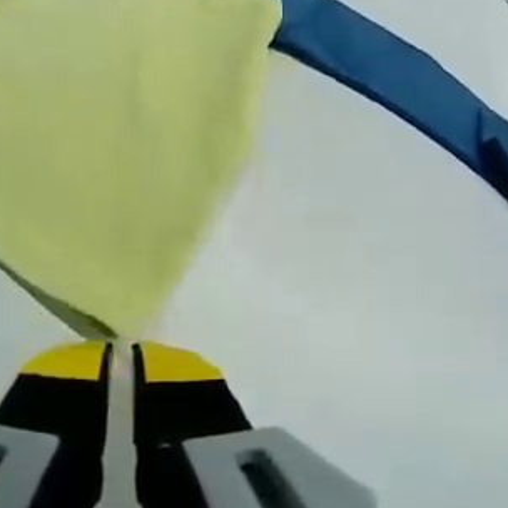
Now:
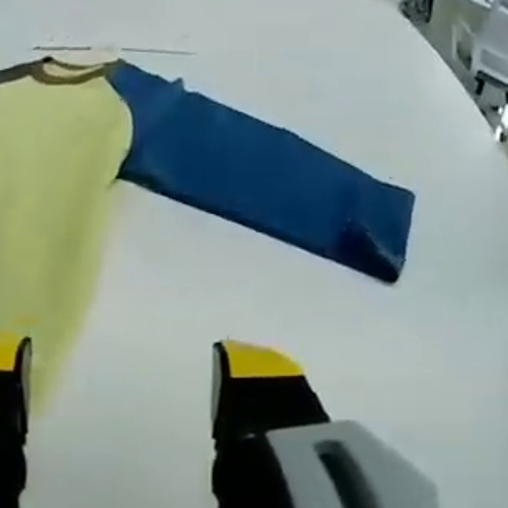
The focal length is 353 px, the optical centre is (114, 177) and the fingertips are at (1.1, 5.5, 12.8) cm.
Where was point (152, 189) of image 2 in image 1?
[305, 63]
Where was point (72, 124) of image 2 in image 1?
[212, 0]
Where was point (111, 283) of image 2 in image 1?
[274, 136]
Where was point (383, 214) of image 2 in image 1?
out of view
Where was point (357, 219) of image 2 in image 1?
[490, 140]
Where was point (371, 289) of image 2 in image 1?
[505, 206]
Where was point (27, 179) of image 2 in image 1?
[164, 41]
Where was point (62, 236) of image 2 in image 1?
[209, 96]
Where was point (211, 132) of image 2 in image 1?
[354, 33]
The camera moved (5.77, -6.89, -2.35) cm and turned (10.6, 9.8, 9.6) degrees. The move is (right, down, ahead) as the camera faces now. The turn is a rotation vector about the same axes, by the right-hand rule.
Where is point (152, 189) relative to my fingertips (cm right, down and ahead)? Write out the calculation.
Match in image 1: (305, 63)
Lens distortion: too large to triangulate
Depth by eye ≈ 28.2 cm
Right of the camera = (x − centre x) × depth / focal length = (152 − 114) × 28.2 / 353 = 3.0 cm
Down from the camera = (y − centre y) × depth / focal length = (189 − 177) × 28.2 / 353 = 1.0 cm
From the fingertips = (right, down, depth) − fingertips = (3.0, 1.0, 28.2) − (1.1, 5.5, 12.8) = (1.9, -4.5, 15.4) cm
Between the fingers? no
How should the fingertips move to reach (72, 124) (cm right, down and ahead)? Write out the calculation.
Match in image 1: (212, 0)
Lens distortion: too large to triangulate
Depth by eye ≈ 36.0 cm
Right of the camera = (x − centre x) × depth / focal length = (72 − 114) × 36.0 / 353 = -4.3 cm
Down from the camera = (y − centre y) × depth / focal length = (124 − 177) × 36.0 / 353 = -5.4 cm
From the fingertips = (right, down, depth) − fingertips = (-4.3, -5.4, 36.0) − (1.1, 5.5, 12.8) = (-5.4, -10.9, 23.2) cm
Between the fingers? no
